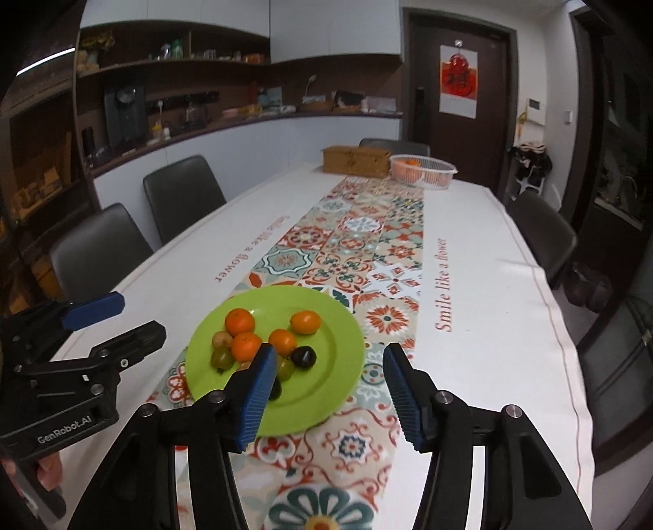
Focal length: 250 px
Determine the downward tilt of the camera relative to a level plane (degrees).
35°.
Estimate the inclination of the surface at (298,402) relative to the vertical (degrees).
67°.
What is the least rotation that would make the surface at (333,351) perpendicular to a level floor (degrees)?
64°.
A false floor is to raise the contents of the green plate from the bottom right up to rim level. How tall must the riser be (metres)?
0.015 metres.
